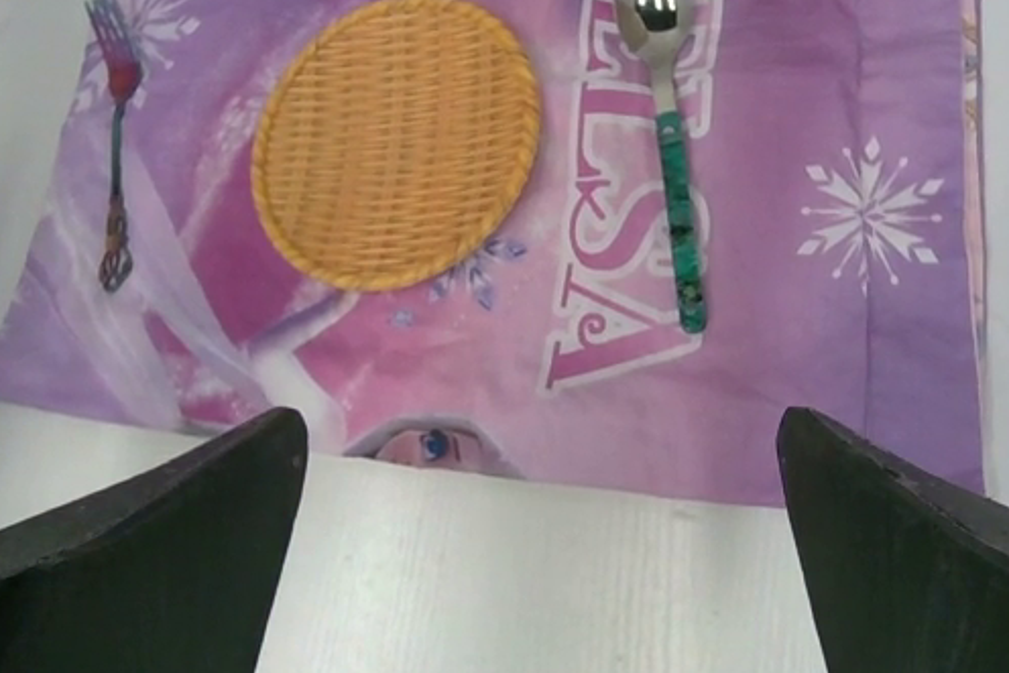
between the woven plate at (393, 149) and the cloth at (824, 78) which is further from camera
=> woven plate
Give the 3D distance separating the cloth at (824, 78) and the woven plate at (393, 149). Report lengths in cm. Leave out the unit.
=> 23.8
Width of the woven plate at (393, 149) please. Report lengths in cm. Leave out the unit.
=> 17.6
